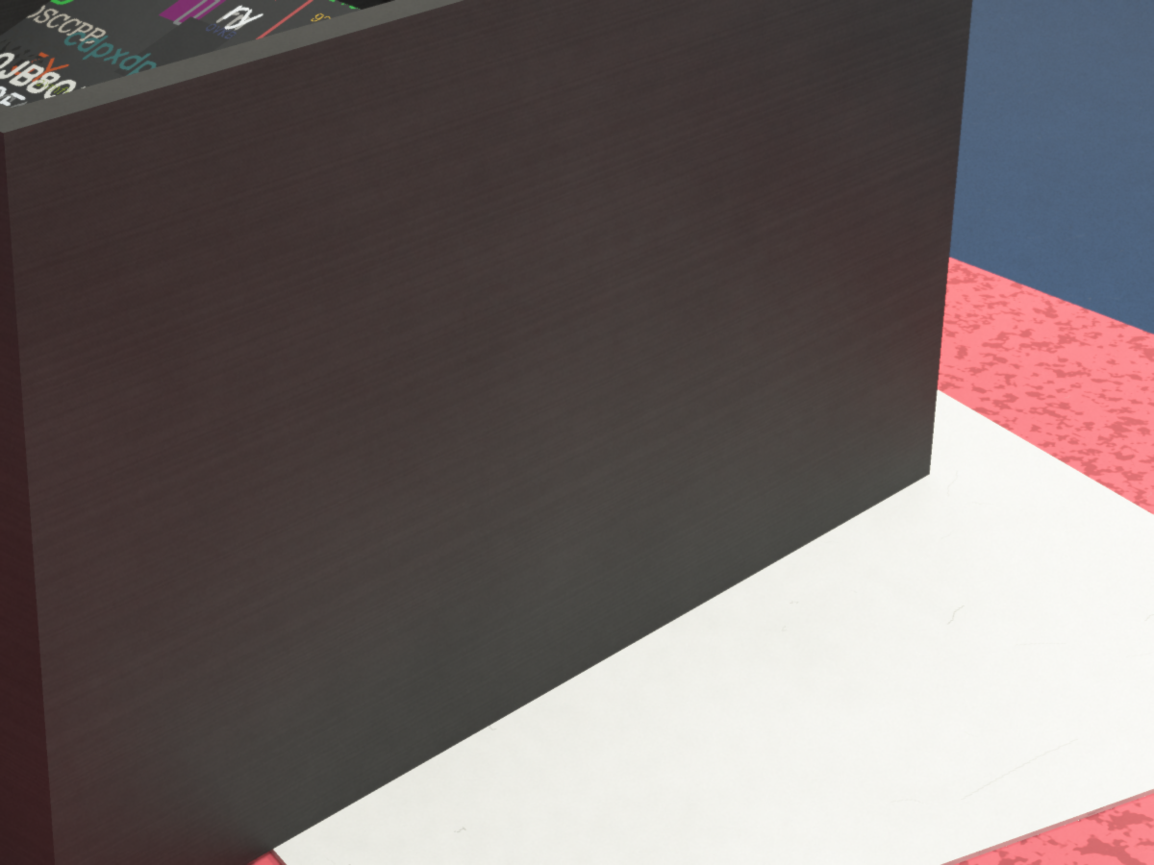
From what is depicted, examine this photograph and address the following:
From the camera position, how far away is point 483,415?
0.566 metres

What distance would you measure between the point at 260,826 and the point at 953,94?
26.3 cm

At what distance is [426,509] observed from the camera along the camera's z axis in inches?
22.07

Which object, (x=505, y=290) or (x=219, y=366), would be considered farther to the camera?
(x=505, y=290)

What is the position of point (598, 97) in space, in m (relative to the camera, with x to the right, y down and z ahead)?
(0.005, -0.071, 0.564)

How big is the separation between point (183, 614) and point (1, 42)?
0.610ft

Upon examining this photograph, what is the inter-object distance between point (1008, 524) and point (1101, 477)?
0.044 m

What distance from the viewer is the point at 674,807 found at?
0.573 metres

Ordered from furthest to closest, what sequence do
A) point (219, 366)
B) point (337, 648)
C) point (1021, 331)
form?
point (1021, 331), point (337, 648), point (219, 366)

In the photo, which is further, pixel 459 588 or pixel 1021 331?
pixel 1021 331

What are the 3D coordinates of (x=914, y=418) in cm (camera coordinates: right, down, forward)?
(8.9, -0.4, 70.9)

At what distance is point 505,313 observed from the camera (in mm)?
561

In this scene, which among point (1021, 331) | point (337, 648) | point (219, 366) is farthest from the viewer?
point (1021, 331)

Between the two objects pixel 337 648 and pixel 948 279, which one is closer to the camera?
pixel 337 648

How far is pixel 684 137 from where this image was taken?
0.592m

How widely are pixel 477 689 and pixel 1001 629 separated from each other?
0.448 ft

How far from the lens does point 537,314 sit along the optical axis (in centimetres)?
57.0

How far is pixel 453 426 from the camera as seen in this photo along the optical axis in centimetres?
55.9

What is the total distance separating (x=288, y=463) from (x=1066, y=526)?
0.837 feet

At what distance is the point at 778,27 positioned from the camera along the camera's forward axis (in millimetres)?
607

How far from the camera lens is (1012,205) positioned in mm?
3249

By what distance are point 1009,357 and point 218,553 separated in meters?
0.352

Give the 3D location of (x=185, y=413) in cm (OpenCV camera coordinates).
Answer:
(-7.3, -0.3, 49.7)
